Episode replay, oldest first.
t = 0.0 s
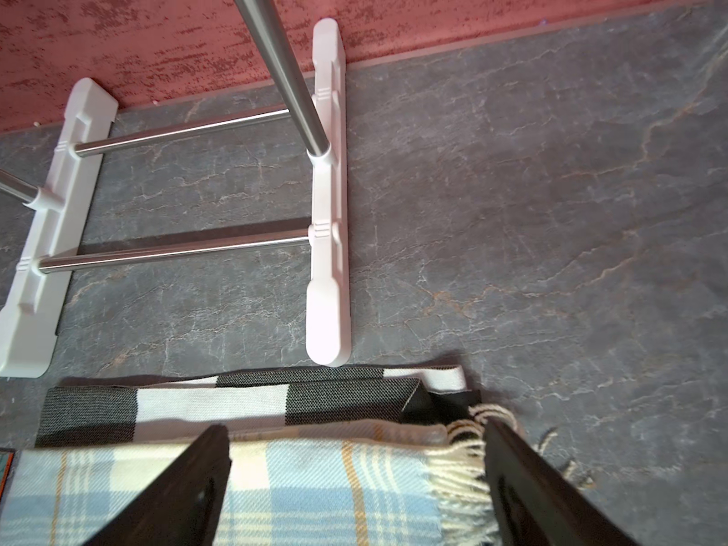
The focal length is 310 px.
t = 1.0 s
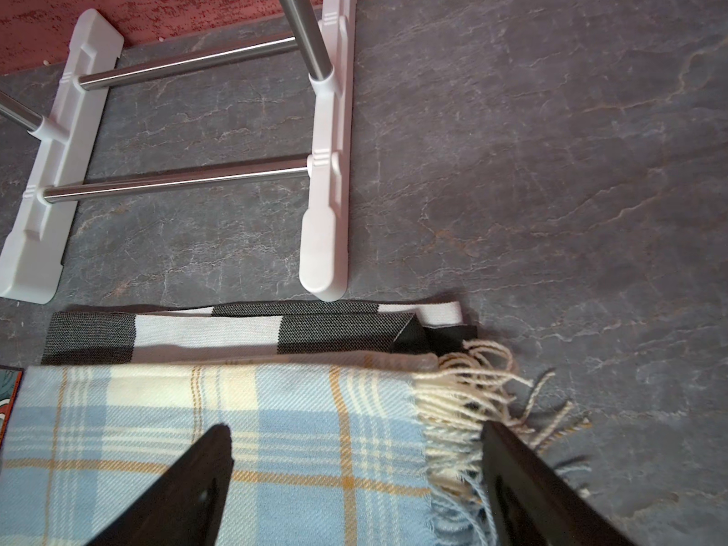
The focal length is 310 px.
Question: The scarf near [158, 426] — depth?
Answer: 26.4 centimeters

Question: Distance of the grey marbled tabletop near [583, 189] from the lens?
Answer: 27.5 centimeters

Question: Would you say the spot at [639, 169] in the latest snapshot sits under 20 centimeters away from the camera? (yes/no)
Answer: no

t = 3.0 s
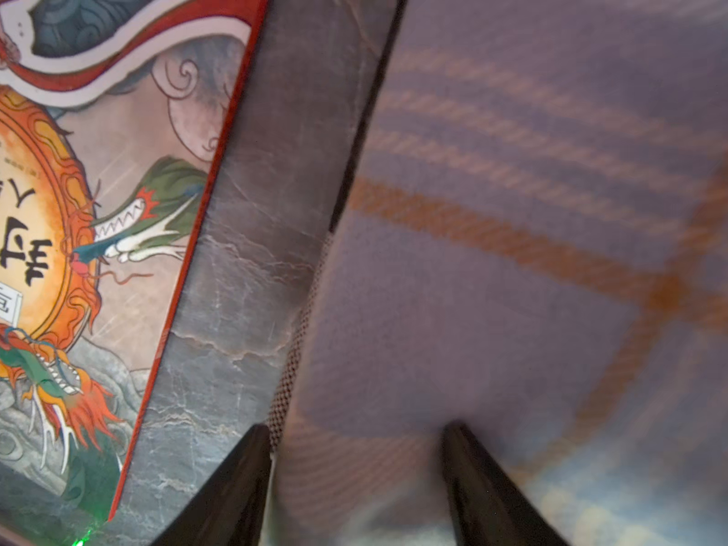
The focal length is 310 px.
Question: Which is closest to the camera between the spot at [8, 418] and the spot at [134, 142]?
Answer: the spot at [134, 142]

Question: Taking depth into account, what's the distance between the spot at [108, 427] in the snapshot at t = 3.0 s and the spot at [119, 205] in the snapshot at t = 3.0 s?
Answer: 8.4 centimeters

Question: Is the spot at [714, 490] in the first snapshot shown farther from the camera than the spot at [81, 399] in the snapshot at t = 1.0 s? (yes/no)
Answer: no

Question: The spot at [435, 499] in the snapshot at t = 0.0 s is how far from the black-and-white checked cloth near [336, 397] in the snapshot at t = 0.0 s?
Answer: 10.6 centimeters

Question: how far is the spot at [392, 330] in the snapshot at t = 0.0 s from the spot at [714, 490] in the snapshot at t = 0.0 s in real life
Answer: 25.4 centimeters

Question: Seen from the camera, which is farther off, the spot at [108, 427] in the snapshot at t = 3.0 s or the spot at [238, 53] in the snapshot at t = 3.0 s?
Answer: the spot at [108, 427] in the snapshot at t = 3.0 s

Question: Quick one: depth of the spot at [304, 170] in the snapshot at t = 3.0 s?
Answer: 10.0 centimeters

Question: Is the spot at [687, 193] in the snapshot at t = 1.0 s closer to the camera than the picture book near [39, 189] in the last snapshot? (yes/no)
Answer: no

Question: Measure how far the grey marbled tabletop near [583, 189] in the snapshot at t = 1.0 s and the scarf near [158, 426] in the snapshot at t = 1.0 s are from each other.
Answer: 42.0 centimeters

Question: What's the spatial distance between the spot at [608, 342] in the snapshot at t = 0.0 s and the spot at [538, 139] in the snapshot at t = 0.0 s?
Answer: 20.0 centimeters

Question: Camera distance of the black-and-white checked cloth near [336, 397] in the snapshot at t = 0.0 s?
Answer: 28.4 centimeters

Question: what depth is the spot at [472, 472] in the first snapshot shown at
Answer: 22.2 centimeters

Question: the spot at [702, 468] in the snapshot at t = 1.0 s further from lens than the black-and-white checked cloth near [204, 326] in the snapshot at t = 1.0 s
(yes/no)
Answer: no

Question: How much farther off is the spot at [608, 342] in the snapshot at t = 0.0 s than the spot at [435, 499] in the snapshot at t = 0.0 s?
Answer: 4.6 centimeters

